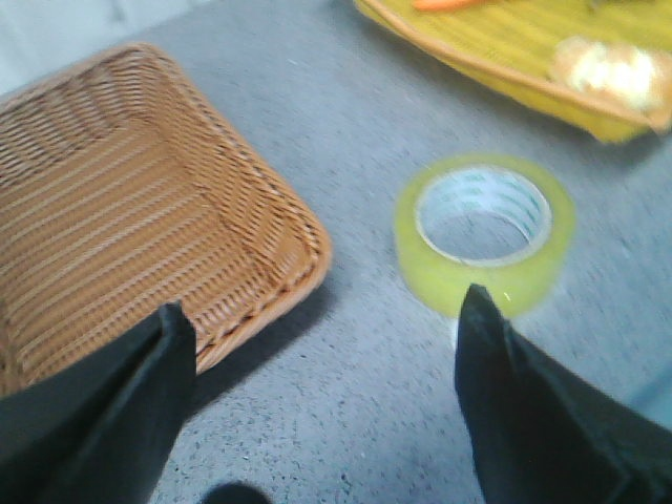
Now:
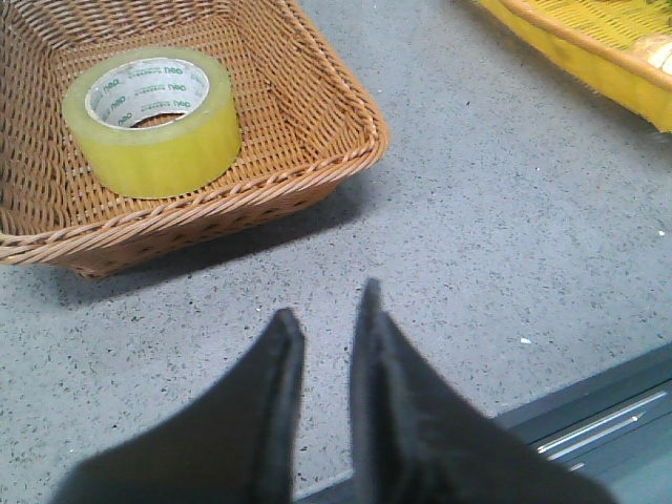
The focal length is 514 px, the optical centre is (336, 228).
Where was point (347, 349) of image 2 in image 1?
[344, 475]
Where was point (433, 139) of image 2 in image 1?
[379, 202]
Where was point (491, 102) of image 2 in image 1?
[428, 144]
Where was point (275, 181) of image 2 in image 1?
[226, 333]
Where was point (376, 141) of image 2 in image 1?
[319, 255]
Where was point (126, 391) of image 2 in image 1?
out of view
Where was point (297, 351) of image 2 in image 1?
on the gripper
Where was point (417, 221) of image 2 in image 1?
[383, 304]
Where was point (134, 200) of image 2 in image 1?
hidden
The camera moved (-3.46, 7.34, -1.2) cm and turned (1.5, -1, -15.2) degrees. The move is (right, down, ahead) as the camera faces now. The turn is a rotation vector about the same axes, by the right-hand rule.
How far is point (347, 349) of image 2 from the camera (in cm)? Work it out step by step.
Match in image 1: (344, 475)
Lens distortion: small
Without the rotation = (344, 475) rotated by (-1.5, 1, 15.2) degrees = (285, 486)
Shift in y = 486 − 349 = 137 px
Pixels from centre = 486 − 228 = 258 px
Depth = (focal length × move down − pixels from centre × move ahead) / shift = (514 × 7.34 − 258 × (-1.2)) / 137 = (3772.76 − (-309.6)) / 137 = 4082.36 / 137 = 29.8 cm
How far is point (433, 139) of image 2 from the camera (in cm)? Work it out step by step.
Match in image 1: (379, 202)
Lens distortion: small
Without the rotation = (379, 202) rotated by (-1.5, 1, 15.2) degrees = (391, 229)
Shift in y = 229 − 139 = 90 px
Pixels from centre = 229 − 228 = 1 px
Depth = (focal length × move down − pixels from centre × move ahead) / shift = (514 × 7.34 − 1 × (-1.2)) / 90 = (3772.76 − (-1.2)) / 90 = 3773.96 / 90 = 41.9 cm
